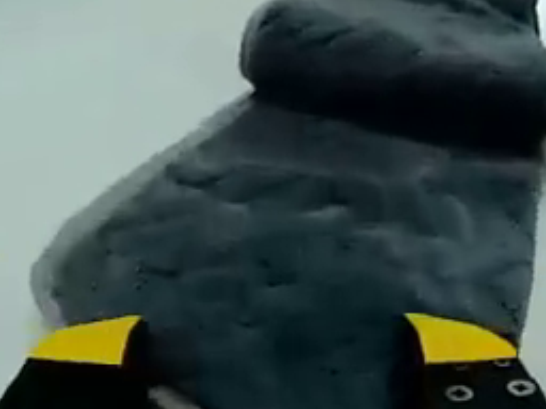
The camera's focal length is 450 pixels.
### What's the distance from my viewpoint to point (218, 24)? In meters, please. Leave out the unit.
0.394

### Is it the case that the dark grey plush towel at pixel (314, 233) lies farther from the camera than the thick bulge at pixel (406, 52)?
no

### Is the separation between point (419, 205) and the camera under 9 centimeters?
no

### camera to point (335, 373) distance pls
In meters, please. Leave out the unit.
0.127

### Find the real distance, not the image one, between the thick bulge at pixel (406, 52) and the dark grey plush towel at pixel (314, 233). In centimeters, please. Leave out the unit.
10.5

